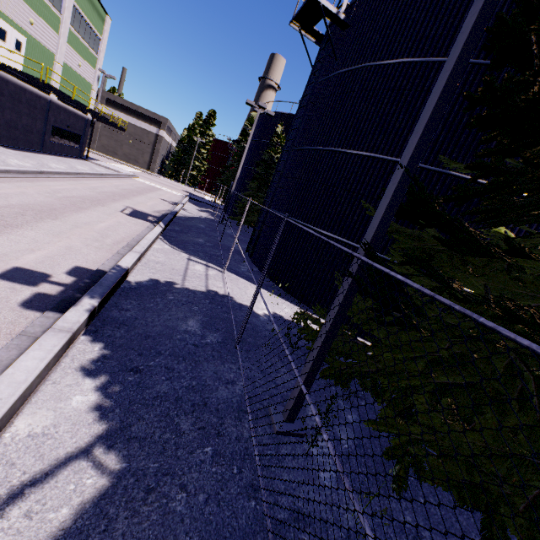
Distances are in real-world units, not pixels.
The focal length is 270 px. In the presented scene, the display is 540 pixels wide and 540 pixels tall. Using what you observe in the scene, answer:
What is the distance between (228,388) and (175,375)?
0.96 metres

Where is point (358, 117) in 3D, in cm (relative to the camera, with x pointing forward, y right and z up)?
(1004, 328, 566)

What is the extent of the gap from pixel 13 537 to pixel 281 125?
28797 millimetres

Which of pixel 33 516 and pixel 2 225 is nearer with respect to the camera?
pixel 33 516

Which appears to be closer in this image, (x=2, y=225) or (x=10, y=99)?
(x=2, y=225)

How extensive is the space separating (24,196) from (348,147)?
13.2m

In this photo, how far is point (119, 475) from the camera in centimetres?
314

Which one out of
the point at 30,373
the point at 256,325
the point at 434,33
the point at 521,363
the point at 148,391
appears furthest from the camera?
the point at 434,33

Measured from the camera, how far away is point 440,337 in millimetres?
3172

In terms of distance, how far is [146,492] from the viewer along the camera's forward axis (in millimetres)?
2941

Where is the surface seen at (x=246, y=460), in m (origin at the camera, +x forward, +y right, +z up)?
(3.63, -0.31, -2.56)

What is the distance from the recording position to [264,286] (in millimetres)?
11281

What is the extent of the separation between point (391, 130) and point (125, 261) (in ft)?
31.5

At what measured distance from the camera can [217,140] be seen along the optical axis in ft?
205

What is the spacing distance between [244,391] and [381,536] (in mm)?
2634

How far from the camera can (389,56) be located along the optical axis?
9.41 m

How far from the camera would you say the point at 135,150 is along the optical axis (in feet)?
177

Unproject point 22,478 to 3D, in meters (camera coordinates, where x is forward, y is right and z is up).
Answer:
(2.85, -2.61, -2.20)

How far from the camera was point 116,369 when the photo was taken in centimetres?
463

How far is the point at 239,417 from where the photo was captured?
4277 millimetres

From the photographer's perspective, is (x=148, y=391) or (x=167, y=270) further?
(x=167, y=270)

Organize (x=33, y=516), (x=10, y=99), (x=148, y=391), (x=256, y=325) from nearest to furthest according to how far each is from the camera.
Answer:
(x=33, y=516) < (x=148, y=391) < (x=256, y=325) < (x=10, y=99)

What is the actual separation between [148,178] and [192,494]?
46824 mm
